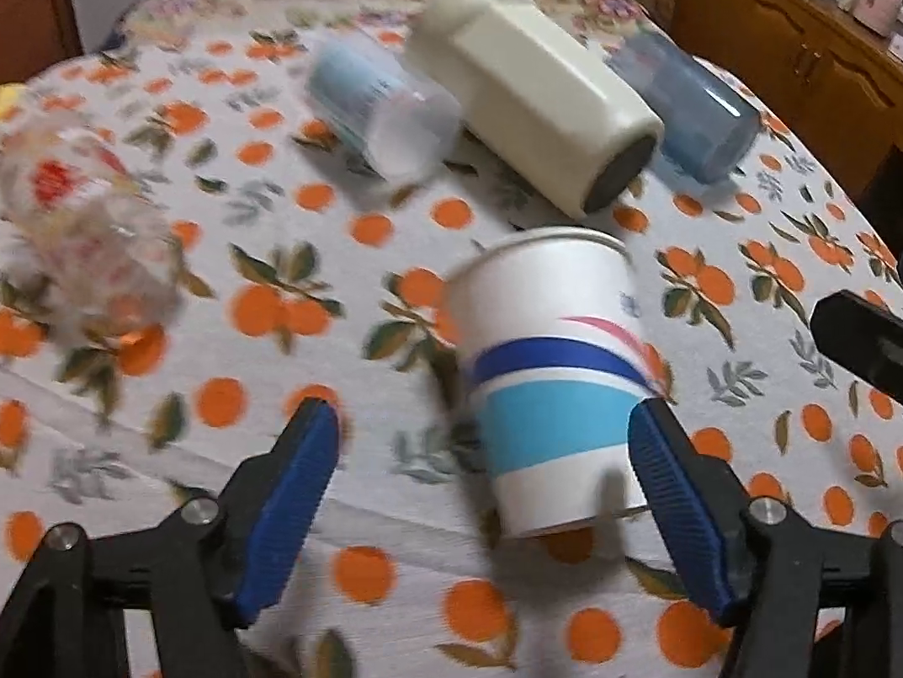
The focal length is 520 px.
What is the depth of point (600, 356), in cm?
13.3
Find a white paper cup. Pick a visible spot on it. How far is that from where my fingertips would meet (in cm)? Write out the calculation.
Where the fingertips would meet: at (486, 407), depth ≈ 13.1 cm
White paper cup: at (544, 311), depth ≈ 13.8 cm
Forward = object depth − fingertip depth = 13.8 − 13.1 = 0.7 cm
Right of the fingertips ≈ 1.5 cm
Down from the fingertips ≈ -2.4 cm
Distance = √(forward² + right² + down²) = √(0.7² + 1.5² + (-2.4)²) = 2.9 cm
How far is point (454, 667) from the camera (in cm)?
12.5
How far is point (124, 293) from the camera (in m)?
0.162
